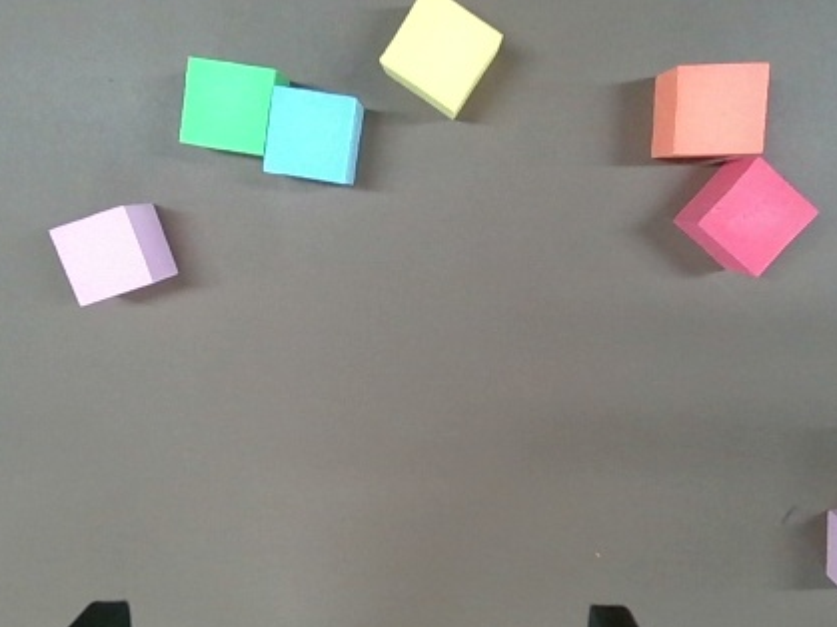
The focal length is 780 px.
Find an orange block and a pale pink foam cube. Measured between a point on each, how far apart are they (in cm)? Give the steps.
Orange block: pixel (710, 104), depth ≈ 52.7 cm
Pale pink foam cube: pixel (114, 250), depth ≈ 56.4 cm
Offset across the image ≈ 43.1 cm
Depth offset = 56.4 − 52.7 = 3.7 cm
Total distance = √(offset across the image² + depth offset²) = √(43.1² + 3.7²) = 43.3 cm
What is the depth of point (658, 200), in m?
0.600
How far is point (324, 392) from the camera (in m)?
0.644
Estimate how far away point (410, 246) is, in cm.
61.6
